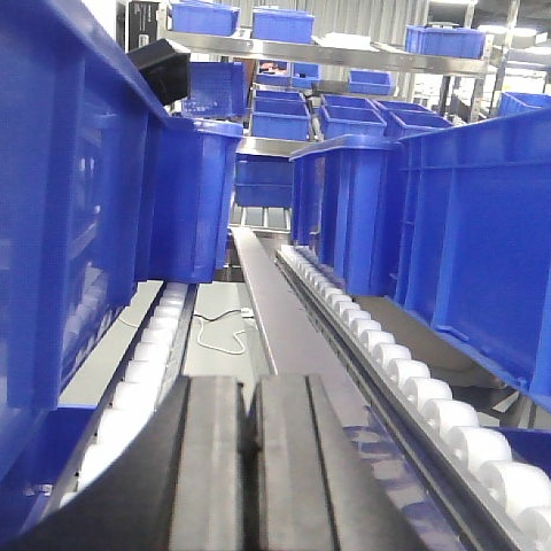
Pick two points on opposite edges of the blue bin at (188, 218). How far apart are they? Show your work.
True span ≈ 16.7 cm
Edge pixels: (180, 281), (203, 121)
Span in the image = √((203 − 180)² + (281 − 121)²) = 162 px
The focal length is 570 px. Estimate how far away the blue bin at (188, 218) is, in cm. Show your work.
Distance = focal length × true span / span in the image = 570 × 16.7 / 162 = 58.8 cm
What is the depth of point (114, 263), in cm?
38.0
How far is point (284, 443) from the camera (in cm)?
8.3
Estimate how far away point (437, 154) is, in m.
0.462
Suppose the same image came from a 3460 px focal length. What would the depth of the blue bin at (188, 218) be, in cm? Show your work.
Distance = focal length × true span / span in the image = 3460 × 16.7 / 162 = 356.7 cm
